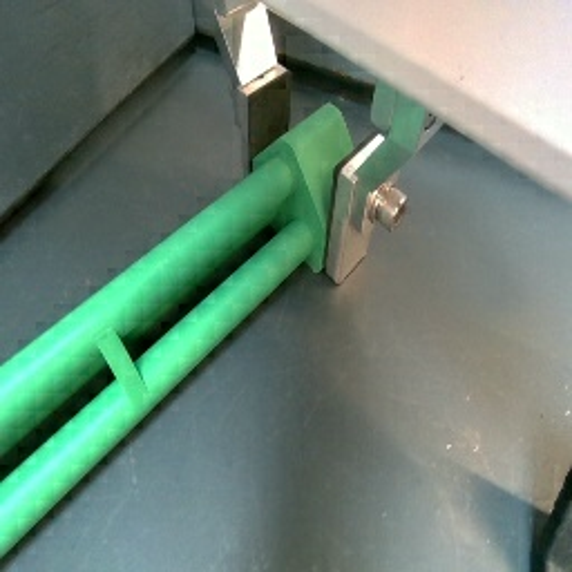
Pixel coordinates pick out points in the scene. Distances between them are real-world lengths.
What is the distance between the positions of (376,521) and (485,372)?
5.8 cm

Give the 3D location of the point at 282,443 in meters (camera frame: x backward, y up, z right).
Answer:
(-0.109, -0.036, 0.001)

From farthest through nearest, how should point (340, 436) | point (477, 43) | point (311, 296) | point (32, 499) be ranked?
point (311, 296) > point (340, 436) > point (32, 499) > point (477, 43)

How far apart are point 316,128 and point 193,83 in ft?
0.359

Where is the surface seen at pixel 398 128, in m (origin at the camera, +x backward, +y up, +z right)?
(-0.107, 0.037, 0.037)

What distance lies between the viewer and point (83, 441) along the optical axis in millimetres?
98

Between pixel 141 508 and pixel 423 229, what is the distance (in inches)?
5.32

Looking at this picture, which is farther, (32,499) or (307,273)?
(307,273)

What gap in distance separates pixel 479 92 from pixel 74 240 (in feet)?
0.488

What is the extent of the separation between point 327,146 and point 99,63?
0.409 ft

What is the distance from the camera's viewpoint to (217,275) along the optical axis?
0.138 m

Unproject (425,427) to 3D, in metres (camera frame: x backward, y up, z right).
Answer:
(-0.112, -0.034, 0.047)

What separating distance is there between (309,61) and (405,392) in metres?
0.152

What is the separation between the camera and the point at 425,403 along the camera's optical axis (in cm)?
11.6

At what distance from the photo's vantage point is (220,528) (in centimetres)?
9.7

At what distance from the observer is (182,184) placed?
0.540ft

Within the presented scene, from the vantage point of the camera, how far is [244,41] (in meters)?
0.131

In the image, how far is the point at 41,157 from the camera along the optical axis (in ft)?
0.503

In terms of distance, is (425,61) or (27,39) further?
(27,39)

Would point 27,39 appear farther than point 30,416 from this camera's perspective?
Yes

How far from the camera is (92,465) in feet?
0.328

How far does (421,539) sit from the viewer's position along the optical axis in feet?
0.318

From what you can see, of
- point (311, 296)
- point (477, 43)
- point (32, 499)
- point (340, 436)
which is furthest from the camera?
point (311, 296)
